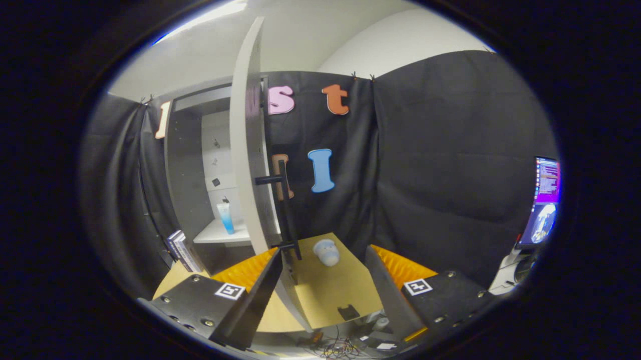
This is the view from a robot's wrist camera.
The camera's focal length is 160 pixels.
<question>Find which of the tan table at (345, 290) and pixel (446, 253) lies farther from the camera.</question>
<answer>pixel (446, 253)</answer>
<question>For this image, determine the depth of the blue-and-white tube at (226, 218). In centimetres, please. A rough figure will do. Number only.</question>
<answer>50</answer>
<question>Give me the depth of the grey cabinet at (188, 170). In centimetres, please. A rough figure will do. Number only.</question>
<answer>48</answer>
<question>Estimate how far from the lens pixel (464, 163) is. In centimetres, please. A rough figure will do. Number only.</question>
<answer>53</answer>
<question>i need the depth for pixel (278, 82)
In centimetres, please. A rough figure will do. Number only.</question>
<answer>76</answer>
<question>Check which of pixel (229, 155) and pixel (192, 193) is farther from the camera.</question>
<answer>pixel (229, 155)</answer>
